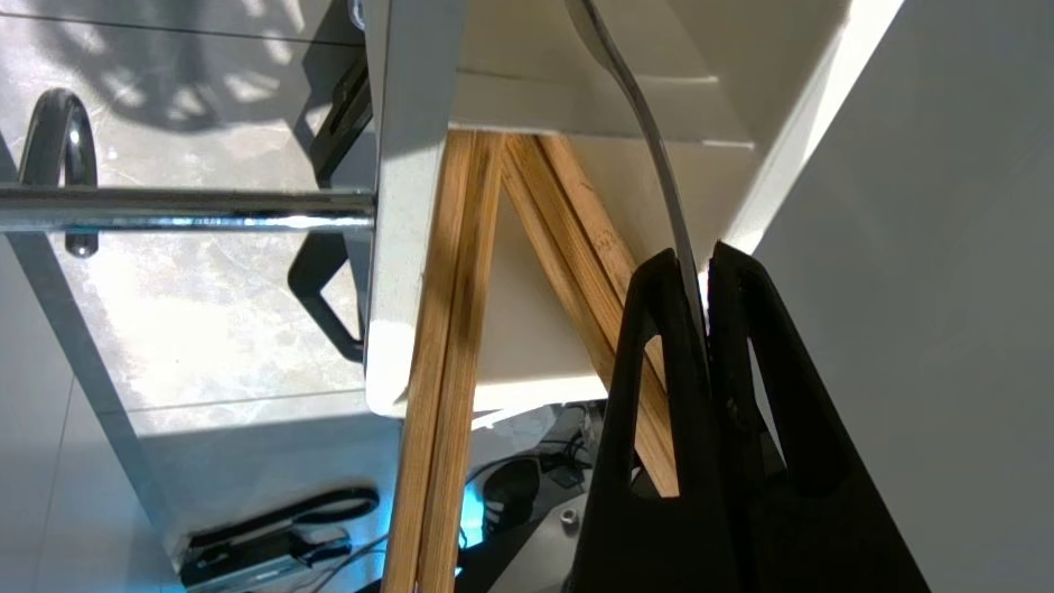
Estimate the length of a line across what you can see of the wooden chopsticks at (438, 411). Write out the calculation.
Actual span ≈ 1.5 cm
Opposite edges: (407, 408), (471, 416)
Span in the image = √((471 - 407)² + (416 - 408)²) = 64 px
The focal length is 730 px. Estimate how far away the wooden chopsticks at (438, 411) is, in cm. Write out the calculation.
Depth = focal length · actual span / span in the image = 730 · 1.5 / 64 = 17.1 cm
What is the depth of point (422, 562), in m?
0.158
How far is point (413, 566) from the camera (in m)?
0.157
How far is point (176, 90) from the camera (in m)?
0.729
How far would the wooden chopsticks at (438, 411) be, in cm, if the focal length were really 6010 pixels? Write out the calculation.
Depth = focal length · actual span / span in the image = 6010 · 1.5 / 64 = 140.9 cm
